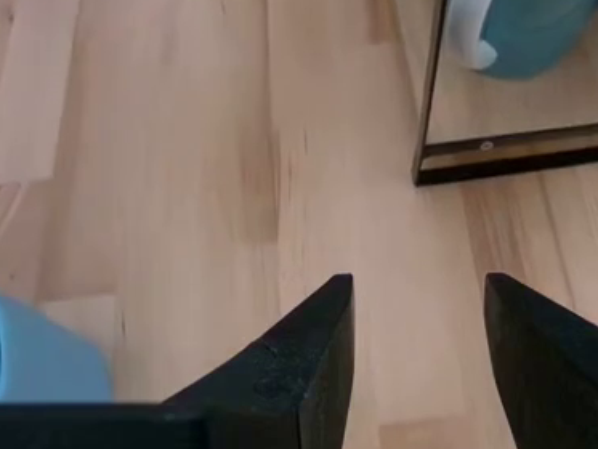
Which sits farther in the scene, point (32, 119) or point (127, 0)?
point (127, 0)

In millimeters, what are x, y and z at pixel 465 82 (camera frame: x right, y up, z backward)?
(93, 79, -278)

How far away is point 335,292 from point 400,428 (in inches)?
7.68

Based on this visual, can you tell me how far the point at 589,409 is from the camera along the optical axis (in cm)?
6.1

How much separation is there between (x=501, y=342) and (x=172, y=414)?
73 millimetres

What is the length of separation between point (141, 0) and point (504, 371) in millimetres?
390

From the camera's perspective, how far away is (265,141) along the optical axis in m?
0.337

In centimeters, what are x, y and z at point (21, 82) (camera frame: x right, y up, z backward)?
(-18.7, 9.8, -38.2)

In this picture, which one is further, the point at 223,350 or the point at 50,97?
the point at 50,97

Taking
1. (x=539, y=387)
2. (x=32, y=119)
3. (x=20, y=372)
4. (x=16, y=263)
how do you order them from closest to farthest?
(x=539, y=387) < (x=20, y=372) < (x=16, y=263) < (x=32, y=119)

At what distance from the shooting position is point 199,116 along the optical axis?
0.351 meters

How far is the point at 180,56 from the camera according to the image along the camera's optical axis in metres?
0.371

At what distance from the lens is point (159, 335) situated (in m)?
0.301

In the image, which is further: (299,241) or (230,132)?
(230,132)

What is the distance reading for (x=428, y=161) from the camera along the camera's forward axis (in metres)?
0.293

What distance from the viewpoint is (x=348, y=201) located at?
31.3 cm

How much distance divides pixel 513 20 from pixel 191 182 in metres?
0.208

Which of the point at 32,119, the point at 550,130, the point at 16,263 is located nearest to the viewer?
the point at 550,130

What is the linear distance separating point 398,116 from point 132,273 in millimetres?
187

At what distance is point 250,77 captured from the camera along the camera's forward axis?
0.357 meters

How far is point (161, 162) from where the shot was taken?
0.342m

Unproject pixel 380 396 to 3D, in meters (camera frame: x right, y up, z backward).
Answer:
(0.043, -0.090, -0.270)

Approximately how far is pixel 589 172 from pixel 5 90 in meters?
0.388
